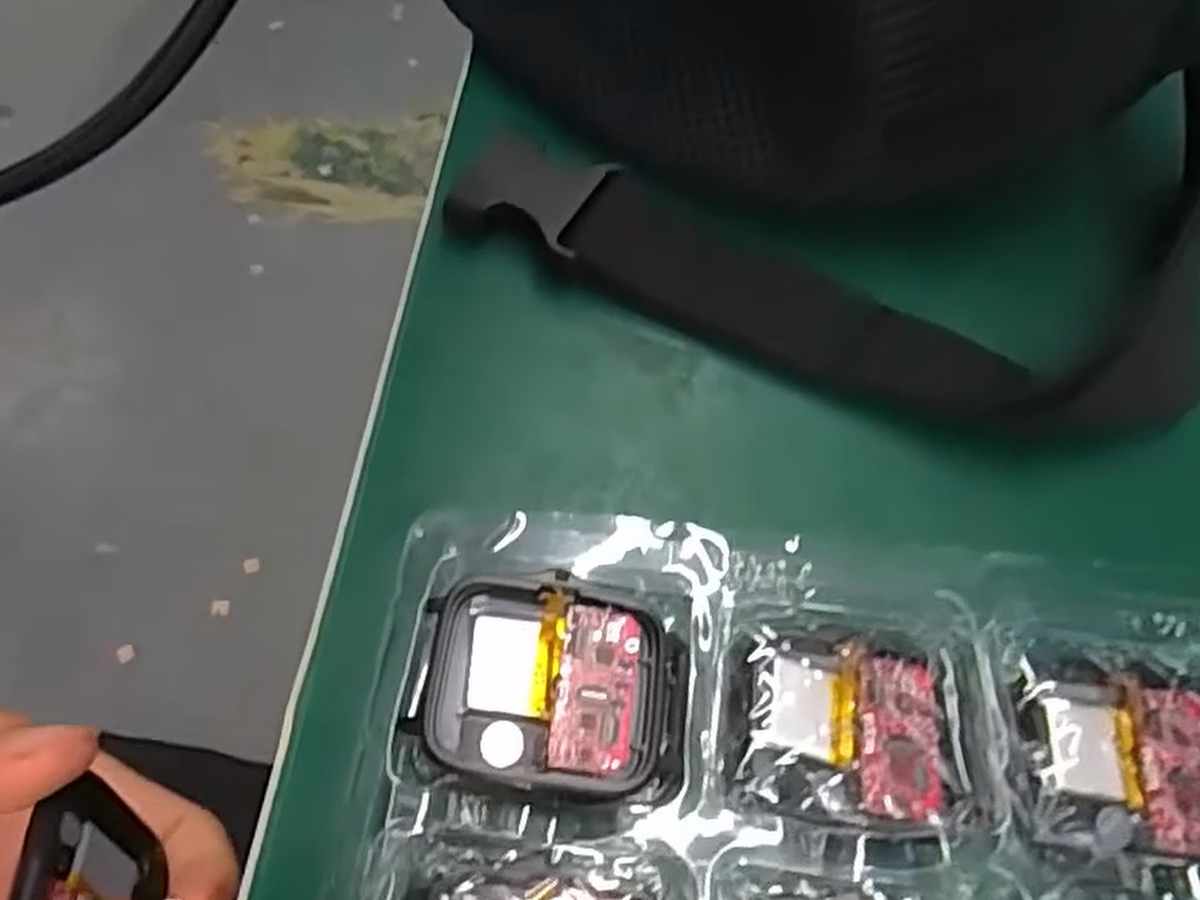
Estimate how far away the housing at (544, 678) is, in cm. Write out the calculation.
Endpoints: (400, 719), (682, 719)
True size ~ 5.3 cm
Size in pixels = 682 - 400 = 282 px
Focal length ~ 890 px
Depth = focal length * true size / size in pixels = 890 * 5.3 / 282 = 16.7 cm
